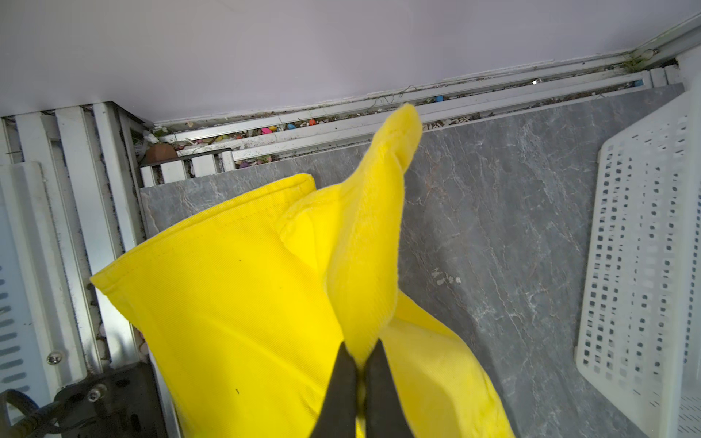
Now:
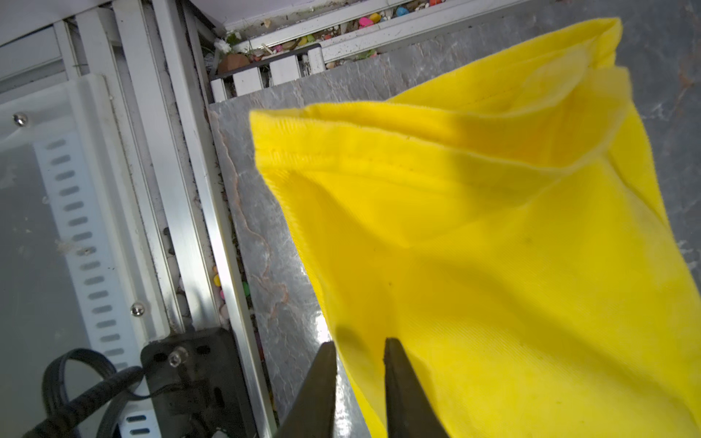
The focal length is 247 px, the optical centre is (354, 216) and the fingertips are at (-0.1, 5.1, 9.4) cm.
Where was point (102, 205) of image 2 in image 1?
[24, 269]
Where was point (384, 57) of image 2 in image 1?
[273, 164]
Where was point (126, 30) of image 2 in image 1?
[67, 130]
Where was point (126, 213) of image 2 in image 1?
[50, 274]
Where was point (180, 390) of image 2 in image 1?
[96, 422]
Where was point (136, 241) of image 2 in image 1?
[59, 297]
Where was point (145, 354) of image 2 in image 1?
[58, 399]
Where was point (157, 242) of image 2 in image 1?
[81, 296]
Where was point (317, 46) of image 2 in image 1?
[228, 149]
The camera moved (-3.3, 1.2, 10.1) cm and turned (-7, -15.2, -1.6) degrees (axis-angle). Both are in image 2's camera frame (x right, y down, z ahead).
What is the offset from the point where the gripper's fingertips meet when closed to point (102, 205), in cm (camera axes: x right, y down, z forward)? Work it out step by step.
Same point in image 1: (24, 269)
Lens distortion: small
Without the rotation = (24, 269) rotated by (7, 15.2, 1.6) degrees = (163, 223)
Shift in x = 163 - 102 = 61 px
Pixels from centre = 163 - 354 = -191 px
Depth = (focal length × move right - pixels from centre × move ahead) / shift = (247 × (-3.3) - (-191) × 10.1) / 61 = (-815.1 - (-1929.1)) / 61 = 1114 / 61 = 18.3 cm
Right of the camera = (x - centre x) × depth / focal length = (102 - 354) × 18.3 / 247 = -18.7 cm
Down from the camera = (y - centre y) × depth / focal length = (205 - 216) × 18.3 / 247 = -0.8 cm
From the fingertips = (right, down, depth) - fingertips = (-18.7, -0.8, 18.3) - (-0.1, 5.1, 9.4) = (-18.6, -5.9, 8.9) cm
Between the fingers? no
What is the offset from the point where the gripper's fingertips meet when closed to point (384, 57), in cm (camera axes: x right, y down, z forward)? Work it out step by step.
Same point in image 1: (273, 164)
Lens distortion: small
Without the rotation = (273, 164) rotated by (7, 15.2, 1.6) degrees = (342, 133)
Shift in y = 133 - 57 = 76 px
Pixels from centre = 133 - 216 = -83 px
Depth = (focal length × move down - pixels from centre × move ahead) / shift = (247 × 1.2 - (-83) × 10.1) / 76 = (296.4 - (-838.3)) / 76 = 1134.7 / 76 = 14.9 cm
Right of the camera ≈ 1.8 cm
Down from the camera ≈ -9.0 cm
From the fingertips = (right, down, depth) - fingertips = (1.8, -9.0, 14.9) - (-0.1, 5.1, 9.4) = (1.9, -14.1, 5.5) cm
Between the fingers? no
